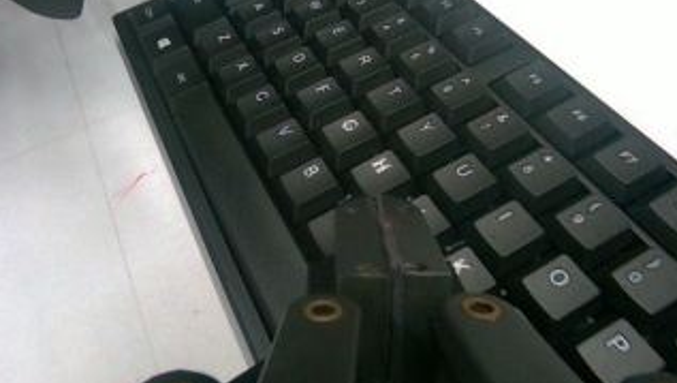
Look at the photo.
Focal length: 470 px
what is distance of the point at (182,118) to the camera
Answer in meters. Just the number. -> 0.160
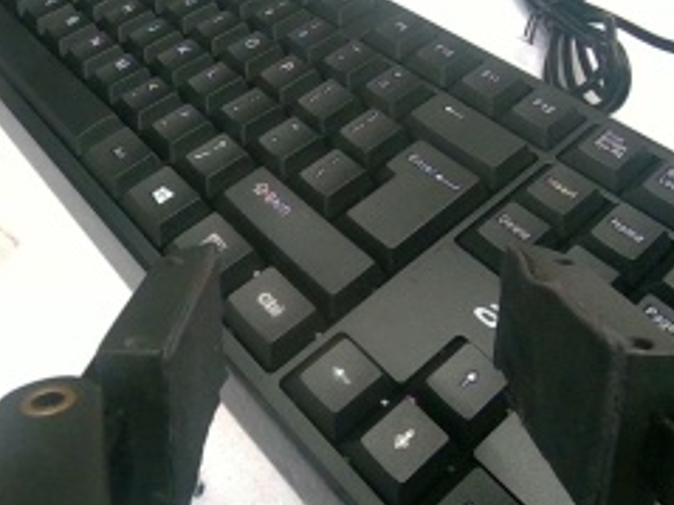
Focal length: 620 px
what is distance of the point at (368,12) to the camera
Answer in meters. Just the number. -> 0.216
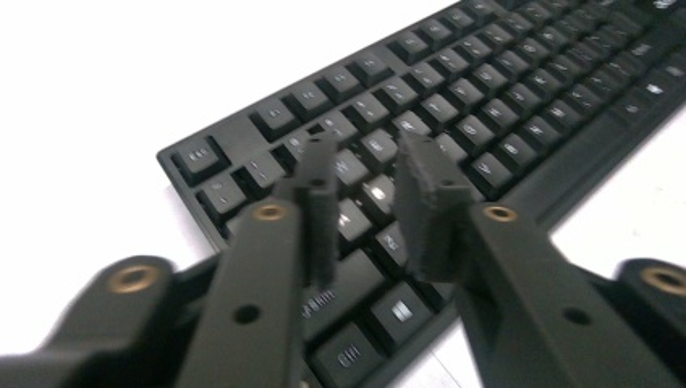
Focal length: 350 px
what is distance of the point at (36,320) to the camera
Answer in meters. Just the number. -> 0.129
